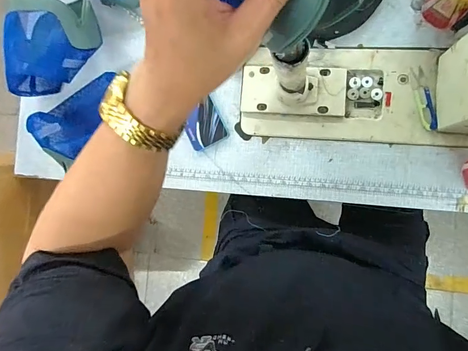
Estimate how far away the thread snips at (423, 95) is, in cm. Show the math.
Opposite edges: (418, 67), (431, 131)
Actual span ≈ 12.0 cm
Apparent span = √((431 - 418)² + (131 - 67)²) = 65 px
Focal length ≈ 320 px
Distance from the camera = focal length × actual span / apparent span = 320 × 12.0 / 65 = 59.1 cm
